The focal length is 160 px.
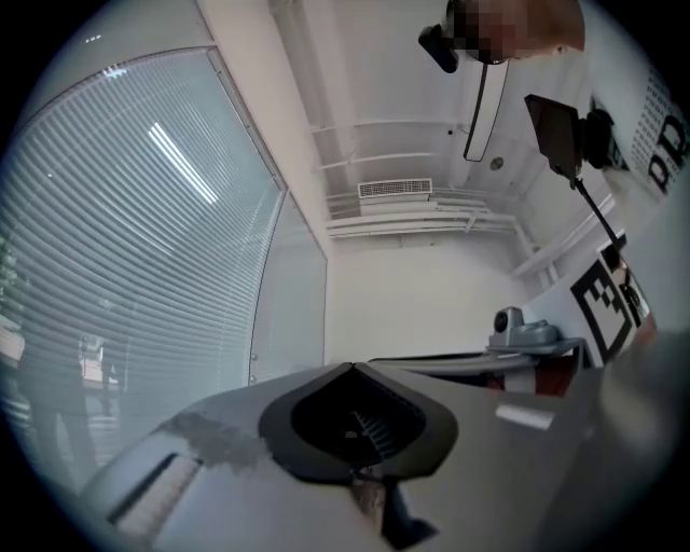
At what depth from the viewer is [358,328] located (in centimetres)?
209.6

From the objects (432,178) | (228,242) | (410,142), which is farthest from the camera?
(432,178)

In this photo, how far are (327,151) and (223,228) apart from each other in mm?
2127

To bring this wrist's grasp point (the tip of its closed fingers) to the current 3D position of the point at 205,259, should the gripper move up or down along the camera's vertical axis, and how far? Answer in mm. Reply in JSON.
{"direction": "up", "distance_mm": 128}

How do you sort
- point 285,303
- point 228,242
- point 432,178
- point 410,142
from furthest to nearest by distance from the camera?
point 432,178 → point 410,142 → point 285,303 → point 228,242

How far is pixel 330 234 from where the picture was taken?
237.4cm

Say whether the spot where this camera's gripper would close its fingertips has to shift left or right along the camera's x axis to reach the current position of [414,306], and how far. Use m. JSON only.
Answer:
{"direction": "right", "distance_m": 0.901}

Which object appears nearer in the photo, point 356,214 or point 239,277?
point 239,277

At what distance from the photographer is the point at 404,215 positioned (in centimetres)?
207.9

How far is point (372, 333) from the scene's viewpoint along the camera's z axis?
2.04 metres

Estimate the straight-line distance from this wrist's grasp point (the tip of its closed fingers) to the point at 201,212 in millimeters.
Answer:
792

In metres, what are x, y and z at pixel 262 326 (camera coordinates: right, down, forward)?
(-0.498, 0.284, 0.866)

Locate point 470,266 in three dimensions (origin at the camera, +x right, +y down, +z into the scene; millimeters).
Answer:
(1942, -172, 2217)

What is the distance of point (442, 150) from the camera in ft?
5.84

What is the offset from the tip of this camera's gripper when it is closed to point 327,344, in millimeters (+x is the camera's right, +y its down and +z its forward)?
(-259, 761, 1776)

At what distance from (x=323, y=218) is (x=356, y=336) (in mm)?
1701

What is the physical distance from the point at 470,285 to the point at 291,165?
9.001ft

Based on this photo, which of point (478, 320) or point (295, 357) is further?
point (478, 320)

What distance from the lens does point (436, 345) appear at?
6.070 ft

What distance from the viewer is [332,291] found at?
2310 millimetres

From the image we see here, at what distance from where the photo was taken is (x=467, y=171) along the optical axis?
1.81 m

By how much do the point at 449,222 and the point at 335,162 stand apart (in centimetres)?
192.9

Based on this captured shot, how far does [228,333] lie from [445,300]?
2405mm

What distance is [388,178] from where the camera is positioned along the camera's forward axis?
7.466 ft

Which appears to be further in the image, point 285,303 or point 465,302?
point 465,302

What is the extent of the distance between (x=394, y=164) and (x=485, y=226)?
1707 mm

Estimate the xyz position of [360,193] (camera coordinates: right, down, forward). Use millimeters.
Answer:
(165, -1087, 1953)
